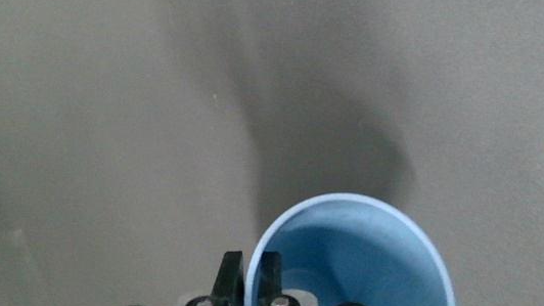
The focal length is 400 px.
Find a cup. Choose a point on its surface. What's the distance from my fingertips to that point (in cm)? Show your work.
Where the fingertips would meet: pixel (253, 292), depth ≈ 16.4 cm
Cup: pixel (349, 248), depth ≈ 18.7 cm
Ahead = object depth − fingertip depth = 18.7 − 16.4 = 2.3 cm
Right of the fingertips ≈ 4.4 cm
Down from the fingertips ≈ -1.2 cm
Total distance = √(ahead² + right² + down²) = √(2.3² + 4.4² + (-1.2)²) = 5.1 cm
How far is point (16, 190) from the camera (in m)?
0.372
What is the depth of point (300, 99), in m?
0.219
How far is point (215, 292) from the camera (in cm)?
13.0
